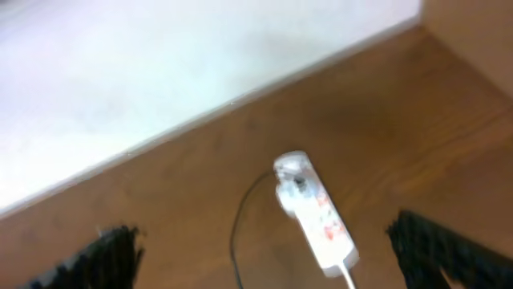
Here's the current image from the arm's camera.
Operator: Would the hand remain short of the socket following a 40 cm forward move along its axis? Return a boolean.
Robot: False
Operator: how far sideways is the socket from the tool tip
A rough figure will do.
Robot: Right 11 cm.
